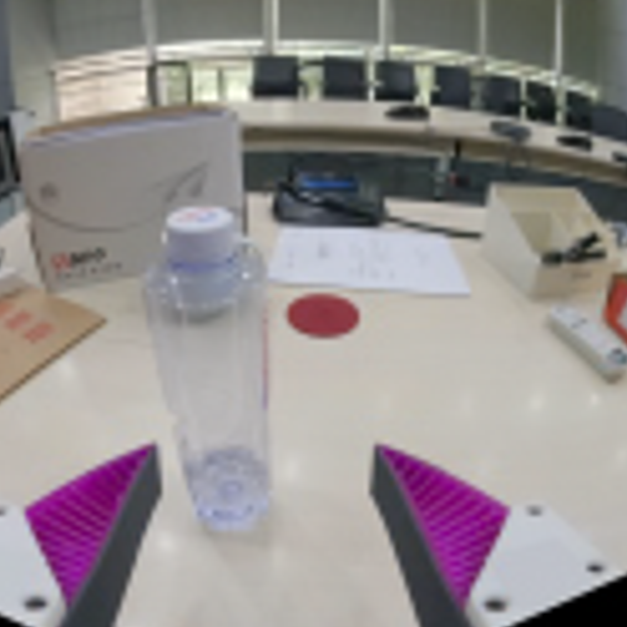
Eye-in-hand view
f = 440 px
**What's the straight distance from the white box @ (123, 199) over to the spot at (361, 139)? Roughly is fine. Answer in a sentence.**
From the white box @ (123, 199) to the spot at (361, 139) it is 1.5 m.

**Depth-wise, which is further back, the spot at (22, 73) or the white box @ (123, 199)? Answer in a sentence.**
Of the two, the spot at (22, 73) and the white box @ (123, 199), the farther is the spot at (22, 73).

**Tell me how far into the scene the spot at (204, 78) sits, measured from the camera. Roughly is fine. Answer in a sentence.**
The spot at (204, 78) appears at a camera distance of 4.5 m.

